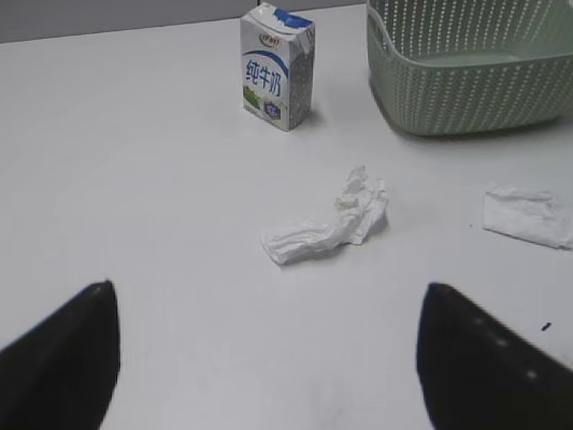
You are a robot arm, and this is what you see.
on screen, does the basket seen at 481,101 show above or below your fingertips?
The basket seen at 481,101 appears above the fingertips in the camera image.

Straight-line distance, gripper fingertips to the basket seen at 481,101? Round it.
16 in, roughly.

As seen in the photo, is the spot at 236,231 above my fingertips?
Yes.

